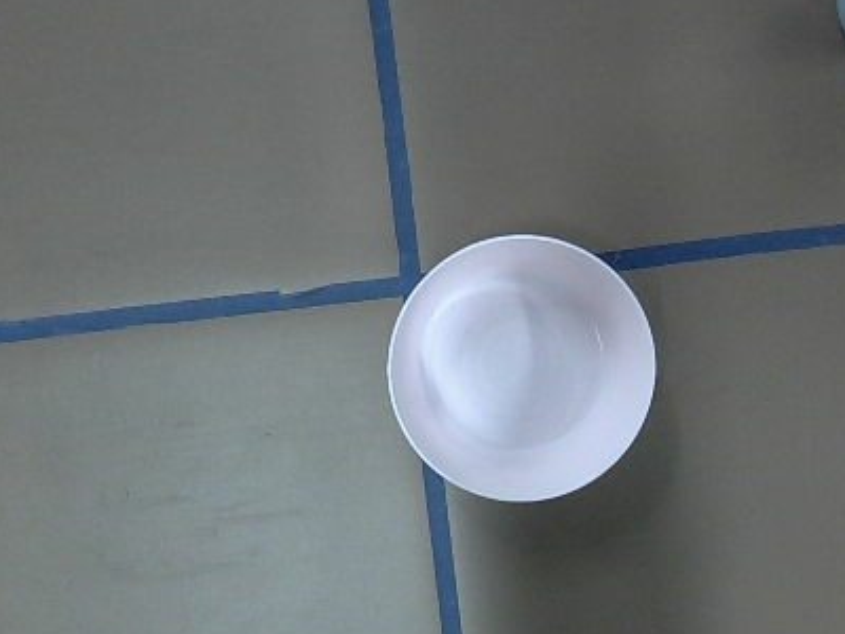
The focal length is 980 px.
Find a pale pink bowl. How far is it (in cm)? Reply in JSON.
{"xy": [518, 370], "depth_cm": 48.0}
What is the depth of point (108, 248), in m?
0.473
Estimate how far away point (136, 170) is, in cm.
47.0
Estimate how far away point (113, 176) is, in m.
0.470
